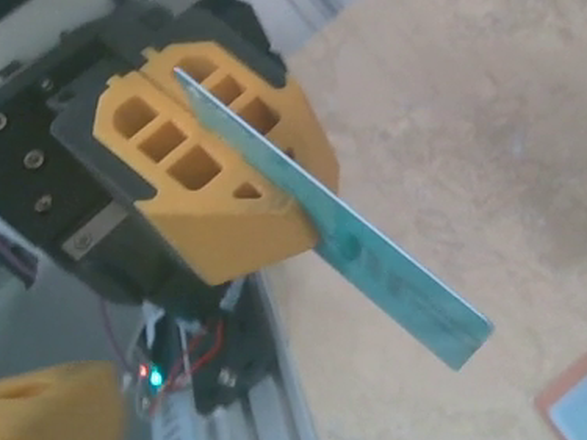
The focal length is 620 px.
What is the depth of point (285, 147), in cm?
15.4
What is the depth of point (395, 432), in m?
0.352
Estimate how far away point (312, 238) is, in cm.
15.0
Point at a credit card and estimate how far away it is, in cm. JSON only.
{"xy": [357, 257], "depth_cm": 14.1}
